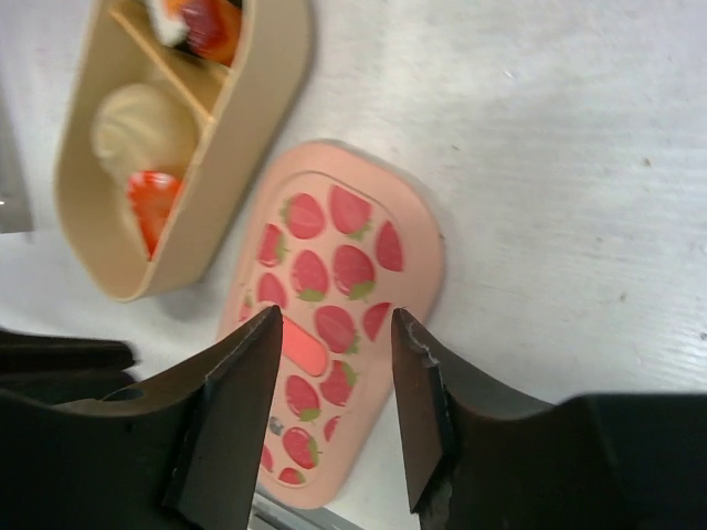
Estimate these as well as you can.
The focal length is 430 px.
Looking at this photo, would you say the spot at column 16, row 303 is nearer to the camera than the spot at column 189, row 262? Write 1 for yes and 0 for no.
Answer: 0
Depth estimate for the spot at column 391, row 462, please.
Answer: 8.1 inches.
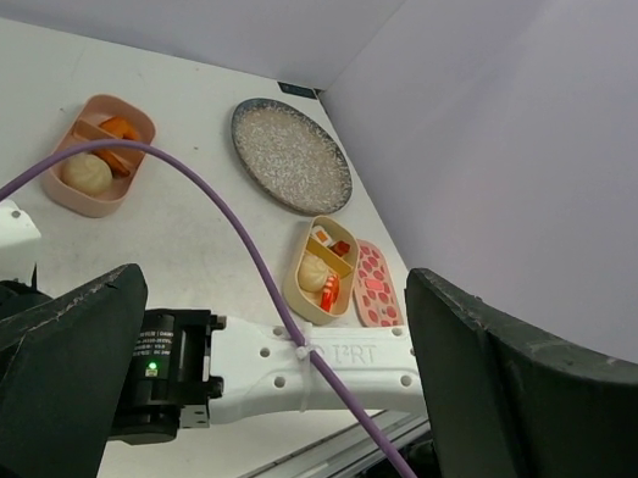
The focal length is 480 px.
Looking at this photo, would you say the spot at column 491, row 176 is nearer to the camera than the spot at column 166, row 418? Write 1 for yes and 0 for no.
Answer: 0
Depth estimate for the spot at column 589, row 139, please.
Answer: 30.5 inches.
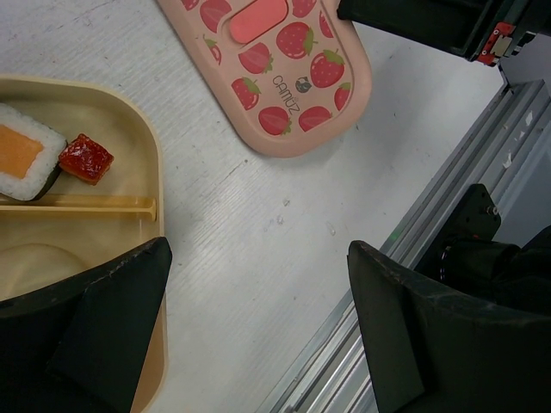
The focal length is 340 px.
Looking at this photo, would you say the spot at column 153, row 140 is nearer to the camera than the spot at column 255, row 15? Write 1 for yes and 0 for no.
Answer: 1
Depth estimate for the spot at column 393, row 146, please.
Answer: 13.0 inches.
